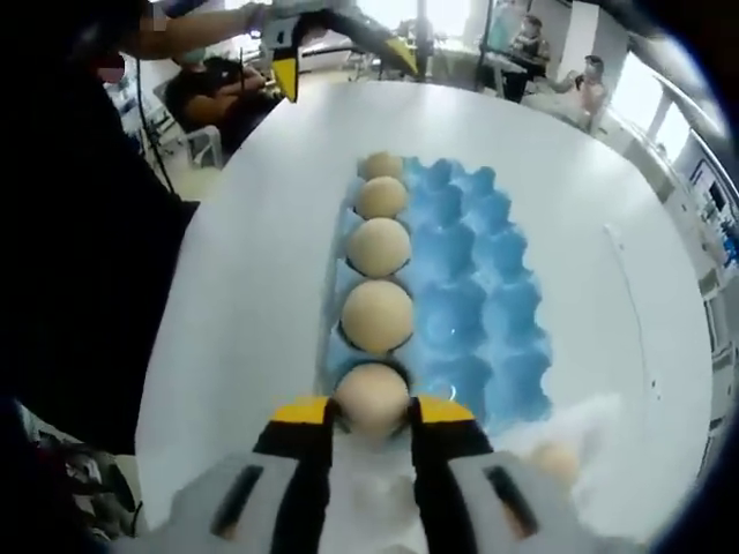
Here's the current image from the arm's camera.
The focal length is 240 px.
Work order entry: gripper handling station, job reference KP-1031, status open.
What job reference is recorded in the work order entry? KP-1031
So how far away from us is the spot at pixel <303, 252> in this picture? I need it in mm. It's roughly 199 millimetres from the lens.
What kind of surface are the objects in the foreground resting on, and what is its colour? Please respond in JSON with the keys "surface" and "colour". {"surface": "table", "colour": "white"}
If you stretched a string from the egg tray at <485, 300> straight to the spot at pixel <303, 252>, how long would it be? I need it in mm. The distance is about 147 millimetres.
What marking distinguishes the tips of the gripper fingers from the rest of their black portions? The tips of the gripper fingers are marked with yellow.
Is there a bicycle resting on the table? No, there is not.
